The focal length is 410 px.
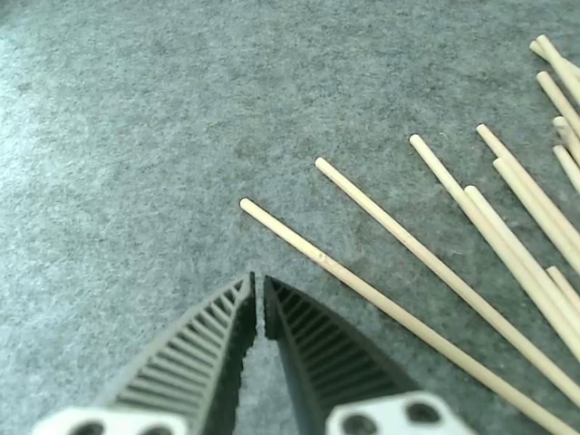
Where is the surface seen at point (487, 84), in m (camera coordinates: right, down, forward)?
(0.111, -0.075, 0.230)

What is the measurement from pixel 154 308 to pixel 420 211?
13.3 cm

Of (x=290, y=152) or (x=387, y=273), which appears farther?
(x=290, y=152)

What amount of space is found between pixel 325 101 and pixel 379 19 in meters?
0.08

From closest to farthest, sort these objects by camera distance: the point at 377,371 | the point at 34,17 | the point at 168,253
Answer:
the point at 377,371 → the point at 168,253 → the point at 34,17

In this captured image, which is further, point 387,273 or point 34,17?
point 34,17

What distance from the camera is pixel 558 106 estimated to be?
0.21m

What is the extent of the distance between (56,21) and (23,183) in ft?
0.49

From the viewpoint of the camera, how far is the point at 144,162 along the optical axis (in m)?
0.23

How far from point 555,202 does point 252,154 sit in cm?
15.0

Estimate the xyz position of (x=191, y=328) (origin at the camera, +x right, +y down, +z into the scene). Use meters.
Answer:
(-0.025, 0.028, 0.105)

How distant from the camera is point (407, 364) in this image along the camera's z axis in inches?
6.52

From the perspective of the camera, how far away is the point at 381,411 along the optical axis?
0.07 meters

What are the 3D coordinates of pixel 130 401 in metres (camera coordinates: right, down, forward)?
(-0.031, 0.036, 0.080)

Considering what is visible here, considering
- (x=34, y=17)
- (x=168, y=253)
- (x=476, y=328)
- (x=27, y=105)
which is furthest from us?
(x=34, y=17)

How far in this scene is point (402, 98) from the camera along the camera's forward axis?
23.2 cm

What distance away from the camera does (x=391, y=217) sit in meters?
0.19

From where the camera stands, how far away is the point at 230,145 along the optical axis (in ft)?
0.75

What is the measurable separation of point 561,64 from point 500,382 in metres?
0.18

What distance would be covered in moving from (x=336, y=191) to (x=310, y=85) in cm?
7.6

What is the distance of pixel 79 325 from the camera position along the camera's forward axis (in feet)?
0.62

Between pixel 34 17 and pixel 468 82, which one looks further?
pixel 34 17

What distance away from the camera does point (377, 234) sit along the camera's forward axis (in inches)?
7.62
